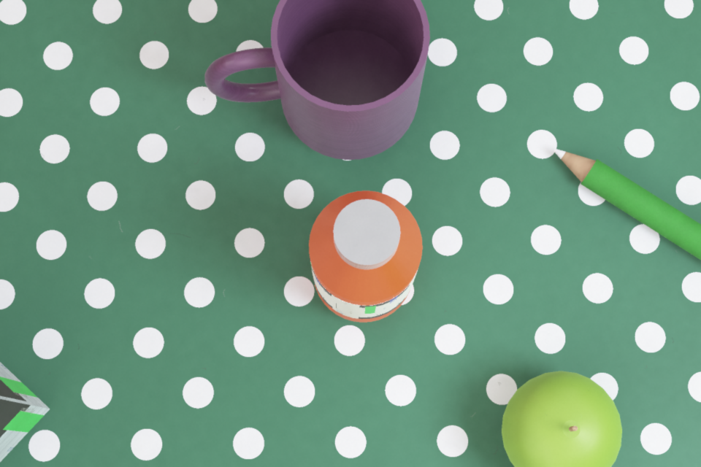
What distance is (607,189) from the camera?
659 mm

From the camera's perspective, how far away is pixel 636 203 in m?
0.657

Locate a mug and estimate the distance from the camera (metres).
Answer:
(338, 71), 0.682 metres

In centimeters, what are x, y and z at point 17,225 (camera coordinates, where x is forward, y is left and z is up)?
(66.9, 18.1, 0.4)

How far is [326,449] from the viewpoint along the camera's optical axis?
25.48 inches

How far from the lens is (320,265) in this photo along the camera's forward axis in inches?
22.77

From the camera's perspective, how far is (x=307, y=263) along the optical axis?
0.666 m

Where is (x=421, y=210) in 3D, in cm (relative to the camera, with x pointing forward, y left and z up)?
(67.1, -3.9, 1.3)

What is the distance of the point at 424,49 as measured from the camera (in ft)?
1.938

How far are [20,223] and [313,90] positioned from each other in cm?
17.6

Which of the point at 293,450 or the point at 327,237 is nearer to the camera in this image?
the point at 327,237

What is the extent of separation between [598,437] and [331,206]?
0.171m

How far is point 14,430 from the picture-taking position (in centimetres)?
61.9

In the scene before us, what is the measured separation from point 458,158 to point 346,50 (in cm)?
8.7

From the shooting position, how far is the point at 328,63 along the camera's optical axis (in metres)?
0.683

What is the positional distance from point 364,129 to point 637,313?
0.180 meters

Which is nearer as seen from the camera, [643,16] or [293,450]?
[293,450]

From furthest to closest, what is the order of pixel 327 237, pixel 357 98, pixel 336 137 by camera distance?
1. pixel 357 98
2. pixel 336 137
3. pixel 327 237
